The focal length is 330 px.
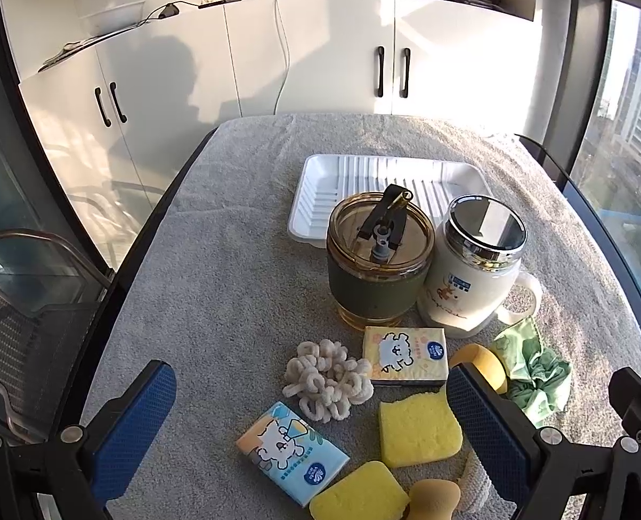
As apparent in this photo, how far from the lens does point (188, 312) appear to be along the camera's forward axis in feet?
1.113

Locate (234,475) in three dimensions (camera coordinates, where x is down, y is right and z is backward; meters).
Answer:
(0.177, -0.070, -0.222)

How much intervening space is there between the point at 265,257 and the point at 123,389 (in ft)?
0.736

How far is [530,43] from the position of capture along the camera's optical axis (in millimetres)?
559

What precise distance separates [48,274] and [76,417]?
1.414 metres

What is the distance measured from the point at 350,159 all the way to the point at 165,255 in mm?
305

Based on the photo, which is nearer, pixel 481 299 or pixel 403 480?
pixel 403 480

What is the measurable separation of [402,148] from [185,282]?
437 mm

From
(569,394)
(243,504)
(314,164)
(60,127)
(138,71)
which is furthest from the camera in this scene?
(60,127)

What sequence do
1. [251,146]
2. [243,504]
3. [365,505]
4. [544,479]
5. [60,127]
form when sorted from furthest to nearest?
[60,127] → [251,146] → [243,504] → [365,505] → [544,479]

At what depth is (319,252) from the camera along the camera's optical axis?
1.288 feet

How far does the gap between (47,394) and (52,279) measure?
3.002 feet

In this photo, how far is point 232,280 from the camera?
36.6cm

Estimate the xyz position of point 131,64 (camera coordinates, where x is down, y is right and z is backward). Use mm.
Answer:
(-520, -486, -642)

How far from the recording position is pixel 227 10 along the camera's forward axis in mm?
569

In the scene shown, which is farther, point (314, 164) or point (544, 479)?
point (314, 164)

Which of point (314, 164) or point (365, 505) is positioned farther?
point (314, 164)

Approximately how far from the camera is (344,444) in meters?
0.242

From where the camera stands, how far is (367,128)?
630mm

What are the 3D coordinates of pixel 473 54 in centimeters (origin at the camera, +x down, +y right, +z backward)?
(-49.6, 37.1, -61.5)

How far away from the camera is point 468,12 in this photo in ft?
1.767

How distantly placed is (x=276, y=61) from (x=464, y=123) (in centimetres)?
46.0

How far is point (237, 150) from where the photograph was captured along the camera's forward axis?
589mm
